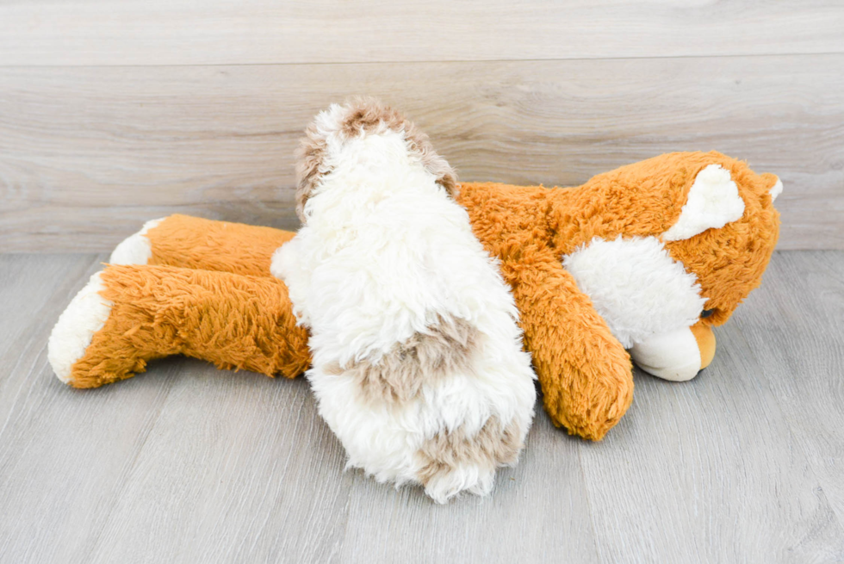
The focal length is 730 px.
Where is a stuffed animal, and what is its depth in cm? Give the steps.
Location: (545, 251)
Opposite edges: (59, 318), (772, 251)
Apparent span = sqrt((772 - 59)^2 + (318 - 251)^2) = 716 px
True span ≈ 53.0 cm
Distance from the camera = focal length * true span / apparent span = 730 * 53.0 / 716 = 54.0 cm
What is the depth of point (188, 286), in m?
0.546
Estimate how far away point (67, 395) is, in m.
0.566
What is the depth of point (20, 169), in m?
0.701
